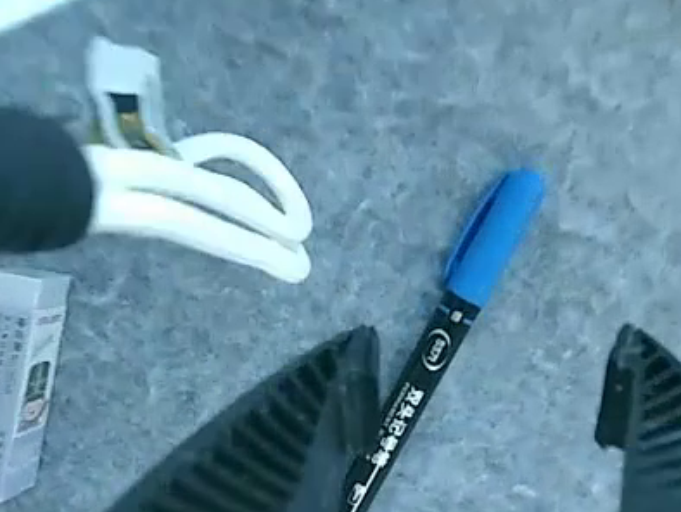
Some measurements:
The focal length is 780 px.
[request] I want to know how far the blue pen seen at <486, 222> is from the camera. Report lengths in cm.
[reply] 21 centimetres.
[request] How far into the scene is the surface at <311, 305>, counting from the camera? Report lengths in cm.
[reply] 23 centimetres.
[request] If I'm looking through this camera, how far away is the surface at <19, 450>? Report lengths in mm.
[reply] 224 millimetres.
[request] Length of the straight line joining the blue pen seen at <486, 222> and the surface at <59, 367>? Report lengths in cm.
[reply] 13 centimetres.
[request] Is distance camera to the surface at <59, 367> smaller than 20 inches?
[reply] Yes.
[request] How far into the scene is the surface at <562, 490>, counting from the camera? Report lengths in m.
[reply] 0.22 metres.
